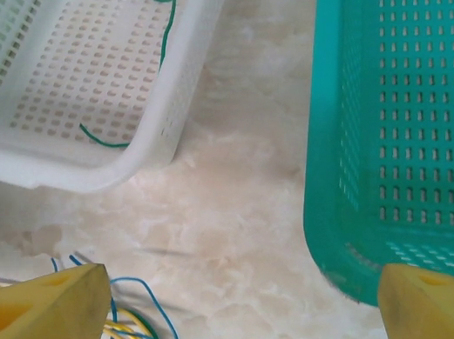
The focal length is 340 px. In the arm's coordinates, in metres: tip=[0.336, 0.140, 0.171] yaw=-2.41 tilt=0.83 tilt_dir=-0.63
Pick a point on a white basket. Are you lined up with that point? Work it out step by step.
White basket: at (63, 34)
Going straight down, the gripper lands at: (293, 280)
Gap right in the picture ≈ -0.220 m
Gap up in the picture ≈ 0.238 m
Picture right, in the arm's axes = (cos(yaw), sin(yaw)) = (cos(-2.41), sin(-2.41)) = (-0.744, -0.668)
Picture up, in the arm's axes = (-sin(yaw), cos(yaw)) = (0.668, -0.744)
Move = gap right * picture right + gap up * picture up = -0.220 * (-0.744, -0.668) + 0.238 * (0.668, -0.744) = (0.323, -0.030) m
Goal = tip + move = (0.336, 0.140) + (0.323, -0.030) = (0.659, 0.110) m
Length of the move = sqrt(0.323^2 + (-0.030)^2) = 0.324 m
Lined up (within 0.02 m)? 0.324 >= 0.02, so no
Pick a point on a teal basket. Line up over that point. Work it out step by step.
Teal basket: at (413, 169)
Going straight down, the gripper lands at: (293, 280)
Gap right in the picture ≈ 0.091 m
Gap up in the picture ≈ 0.074 m
Picture right, in the arm's axes = (cos(yaw), sin(yaw)) = (cos(-2.41), sin(-2.41)) = (-0.744, -0.668)
Picture up, in the arm's axes = (-sin(yaw), cos(yaw)) = (0.668, -0.744)
Move = gap right * picture right + gap up * picture up = 0.091 * (-0.744, -0.668) + 0.074 * (0.668, -0.744) = (-0.018, -0.116) m
Goal = tip + move = (0.336, 0.140) + (-0.018, -0.116) = (0.318, 0.024) m
Length of the move = sqrt((-0.018)^2 + (-0.116)^2) = 0.117 m
Lined up before the move (within 0.02 m)? 0.117 >= 0.02, so no
